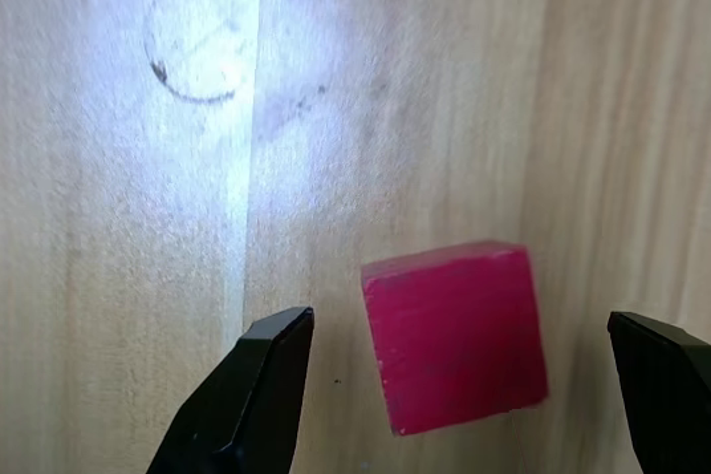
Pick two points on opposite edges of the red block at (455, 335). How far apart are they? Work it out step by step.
Physical span ~ 4.0 cm
Opposite edges: (374, 352), (539, 319)
Apparent span = sqrt((539 - 374)**2 + (352 - 319)**2) = 168 px
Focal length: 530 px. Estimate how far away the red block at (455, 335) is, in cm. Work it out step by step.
Distance from the camera = focal length * physical span / apparent span = 530 * 4.0 / 168 = 12.6 cm
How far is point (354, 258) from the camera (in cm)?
15.6
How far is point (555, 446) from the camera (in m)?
0.17
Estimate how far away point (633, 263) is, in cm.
16.5
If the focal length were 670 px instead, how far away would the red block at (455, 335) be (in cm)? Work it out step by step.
Distance from the camera = focal length * physical span / apparent span = 670 * 4.0 / 168 = 16.0 cm
